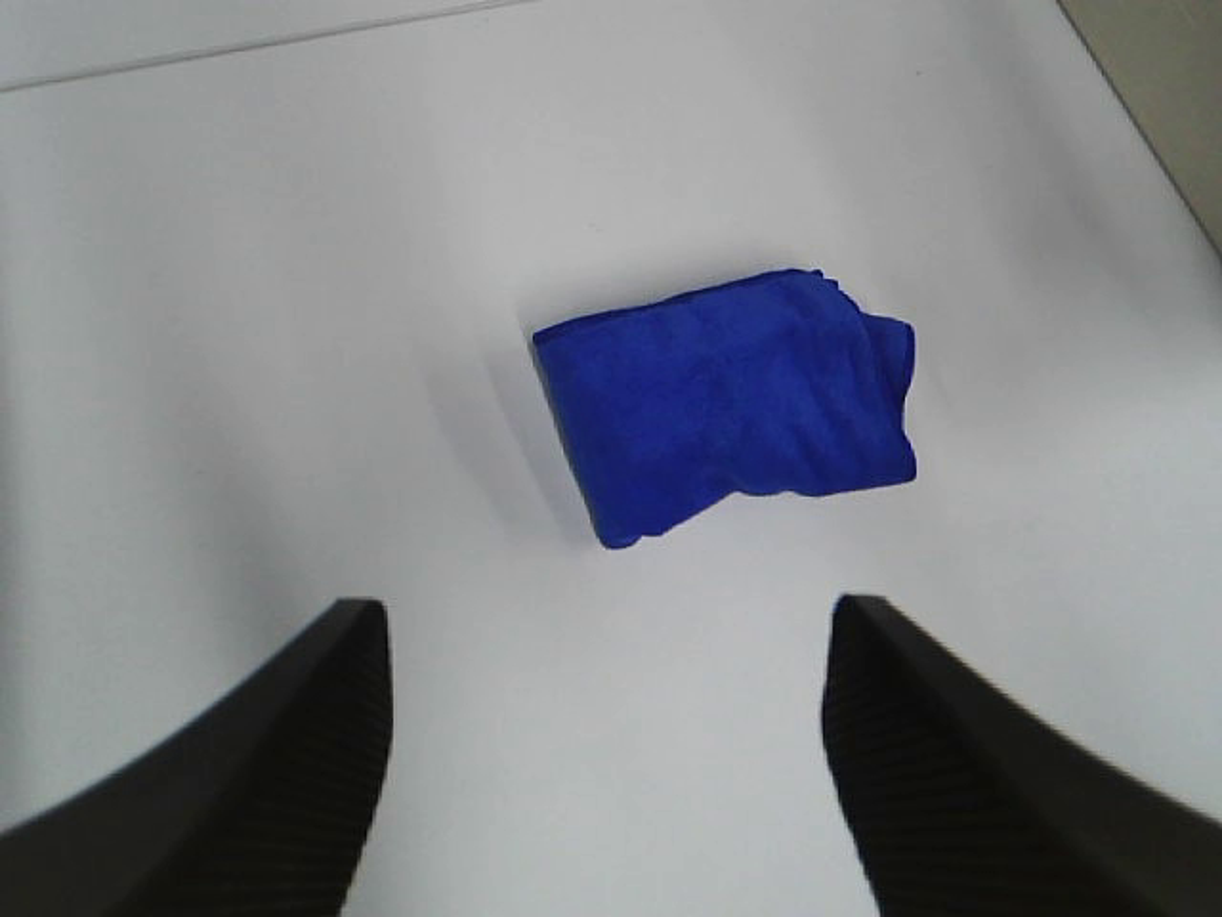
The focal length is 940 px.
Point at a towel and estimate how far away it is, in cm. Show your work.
Location: (736, 404)
Opposite edges: (710, 287), (758, 496)
Size in pixels = √((758 − 710)² + (496 − 287)²) = 214 px
True size ≈ 10.0 cm
Depth = focal length × true size ÷ size in pixels = 940 × 10.0 ÷ 214 = 43.9 cm
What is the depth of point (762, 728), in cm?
45.1
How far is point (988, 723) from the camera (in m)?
0.087
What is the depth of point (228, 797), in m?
0.074
